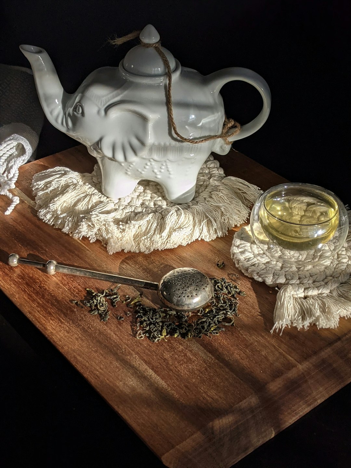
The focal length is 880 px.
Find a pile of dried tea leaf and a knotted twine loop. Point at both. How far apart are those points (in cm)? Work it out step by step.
Pile of dried tea leaf: at (189, 320), depth ~ 78.2 cm
Knotted twine loop: at (169, 102), depth ~ 80.5 cm
Gap across the image ~ 19.8 cm
Depth gap = 80.5 - 78.2 = 2.3 cm
Total distance = sqrt(gap across the image**2 + depth gap**2) = sqrt(19.8**2 + 2.3**2) = 19.9 cm
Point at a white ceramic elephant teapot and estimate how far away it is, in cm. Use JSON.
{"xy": [145, 116], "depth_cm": 80.7}
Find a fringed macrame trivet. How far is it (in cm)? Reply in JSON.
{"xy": [142, 210], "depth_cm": 87.7}
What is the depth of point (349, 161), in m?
0.985
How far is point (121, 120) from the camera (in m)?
0.814
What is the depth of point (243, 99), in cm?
103.4
